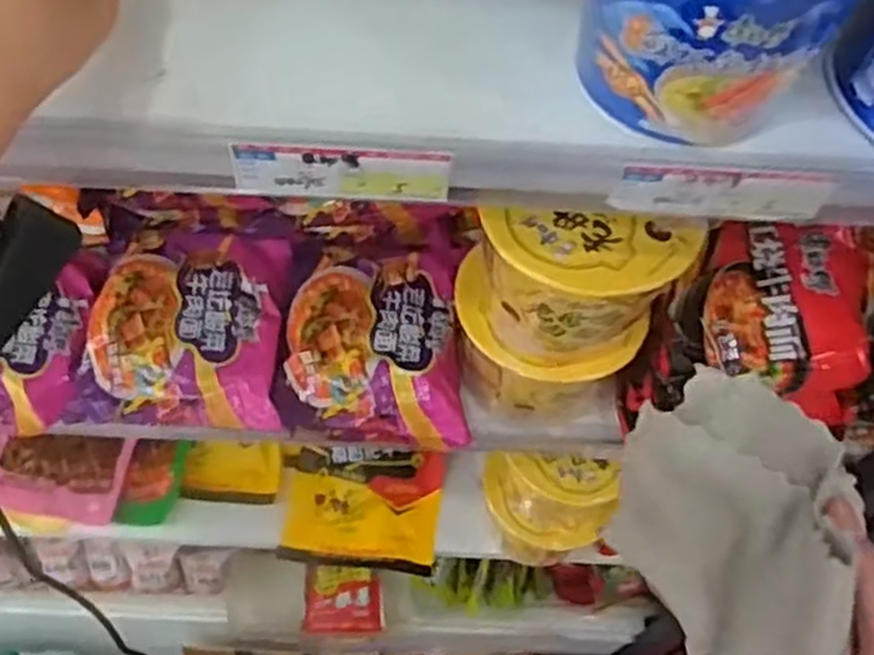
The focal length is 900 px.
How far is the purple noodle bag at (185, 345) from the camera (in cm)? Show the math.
Opposite edges: (86, 331), (282, 331)
True span ≈ 14.3 cm
Apparent span = 282 - 86 = 196 px
Distance from the camera = focal length · true span / apparent span = 900 · 14.3 / 196 = 65.7 cm
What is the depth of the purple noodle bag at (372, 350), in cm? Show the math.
Opposite edges: (372, 249), (373, 443)
True span ≈ 14.3 cm
Apparent span = √((373 - 372)² + (443 - 249)²) = 194 px
Distance from the camera = focal length · true span / apparent span = 900 · 14.3 / 194 = 66.3 cm
